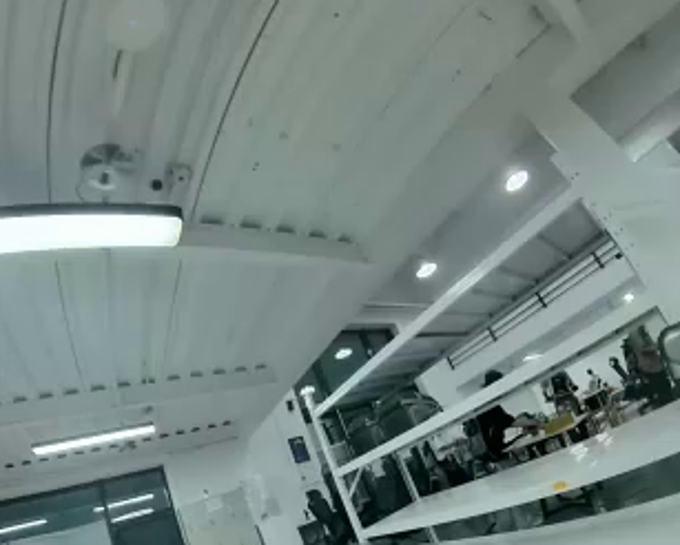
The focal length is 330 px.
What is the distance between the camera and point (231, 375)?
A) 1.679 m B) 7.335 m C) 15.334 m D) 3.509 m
D

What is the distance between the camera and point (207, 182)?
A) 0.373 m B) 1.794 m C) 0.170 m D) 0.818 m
B

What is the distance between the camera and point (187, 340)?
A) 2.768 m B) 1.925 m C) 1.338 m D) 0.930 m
A

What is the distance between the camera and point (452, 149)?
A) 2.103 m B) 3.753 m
A

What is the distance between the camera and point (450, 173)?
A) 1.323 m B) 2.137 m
B

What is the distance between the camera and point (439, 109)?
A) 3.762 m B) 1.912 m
B

